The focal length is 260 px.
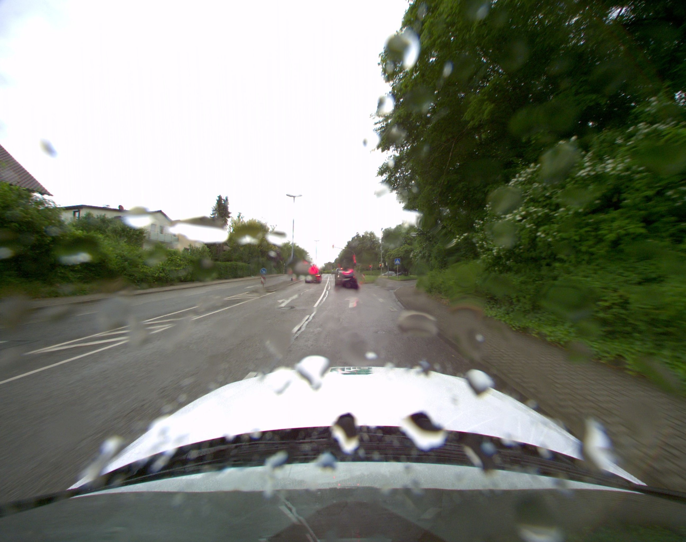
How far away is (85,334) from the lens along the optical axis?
20.5ft

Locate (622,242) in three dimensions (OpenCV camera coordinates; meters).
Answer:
(4.96, -0.47, 4.63)

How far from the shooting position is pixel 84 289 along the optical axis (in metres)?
14.4

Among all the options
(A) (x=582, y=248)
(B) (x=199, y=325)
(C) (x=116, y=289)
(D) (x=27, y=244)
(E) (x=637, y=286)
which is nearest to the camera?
(E) (x=637, y=286)

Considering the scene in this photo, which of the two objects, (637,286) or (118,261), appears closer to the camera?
(637,286)

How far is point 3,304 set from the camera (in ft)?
35.3

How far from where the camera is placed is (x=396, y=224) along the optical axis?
76.4m

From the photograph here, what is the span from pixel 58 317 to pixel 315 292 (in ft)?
39.5

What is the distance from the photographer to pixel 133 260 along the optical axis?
61.0 feet

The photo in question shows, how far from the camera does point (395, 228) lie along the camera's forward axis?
7271 centimetres

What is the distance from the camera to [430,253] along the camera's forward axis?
18.8 m

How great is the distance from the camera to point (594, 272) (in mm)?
4716

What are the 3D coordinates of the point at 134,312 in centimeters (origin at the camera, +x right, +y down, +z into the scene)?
(-794, 157, 956)

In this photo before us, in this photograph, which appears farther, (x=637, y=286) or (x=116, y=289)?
(x=116, y=289)

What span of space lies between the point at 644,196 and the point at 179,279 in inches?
1097

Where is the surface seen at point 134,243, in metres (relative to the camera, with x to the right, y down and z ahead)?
(-18.61, -2.24, 22.35)

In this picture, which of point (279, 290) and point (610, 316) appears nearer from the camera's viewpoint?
point (610, 316)

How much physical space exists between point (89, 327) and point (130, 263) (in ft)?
47.5

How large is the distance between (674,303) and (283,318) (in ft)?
26.5

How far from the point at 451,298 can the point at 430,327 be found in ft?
18.5

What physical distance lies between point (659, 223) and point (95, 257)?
929 inches

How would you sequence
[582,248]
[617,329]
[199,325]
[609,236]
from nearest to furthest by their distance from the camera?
[617,329]
[609,236]
[582,248]
[199,325]

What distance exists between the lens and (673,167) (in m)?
4.21
